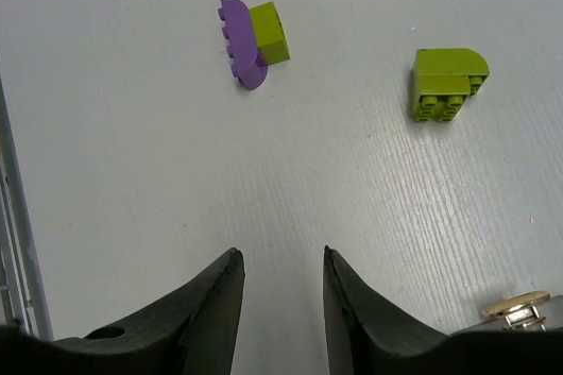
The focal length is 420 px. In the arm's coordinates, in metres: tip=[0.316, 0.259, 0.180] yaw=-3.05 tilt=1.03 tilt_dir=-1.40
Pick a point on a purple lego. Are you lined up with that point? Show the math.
Purple lego: pixel (249, 68)
Where the gripper would land, going straight down: (321, 265)
Offset right in the picture ≈ -0.049 m
Offset up in the picture ≈ 0.142 m
Picture right, in the arm's axes = (cos(yaw), sin(yaw)) = (cos(-3.05), sin(-3.05)) = (-0.996, -0.091)
Picture up, in the arm's axes = (-sin(yaw), cos(yaw)) = (0.091, -0.996)
Move = offset right × picture right + offset up × picture up = -0.049 × (-0.996, -0.091) + 0.142 × (0.091, -0.996) = (0.062, -0.137) m
Goal = tip + move = (0.316, 0.259) + (0.062, -0.137) = (0.378, 0.122) m
Distance to move = √(0.062² + (-0.137)²) = 0.150 m
Lined up (within 0.02 m)? 0.150 ≥ 0.02, so no
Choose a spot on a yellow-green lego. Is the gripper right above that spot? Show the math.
Yellow-green lego: pixel (449, 75)
Where the gripper would land, going straight down: (321, 265)
Offset right in the picture ≈ 0.088 m
Offset up in the picture ≈ 0.121 m
Picture right, in the arm's axes = (cos(yaw), sin(yaw)) = (cos(-3.05), sin(-3.05)) = (-0.996, -0.091)
Picture up, in the arm's axes = (-sin(yaw), cos(yaw)) = (0.091, -0.996)
Move = offset right × picture right + offset up × picture up = 0.088 × (-0.996, -0.091) + 0.121 × (0.091, -0.996) = (-0.077, -0.129) m
Goal = tip + move = (0.316, 0.259) + (-0.077, -0.129) = (0.239, 0.130) m
Distance to move = √((-0.077)² + (-0.129)²) = 0.150 m
Lined up (within 0.02 m)? 0.150 ≥ 0.02, so no
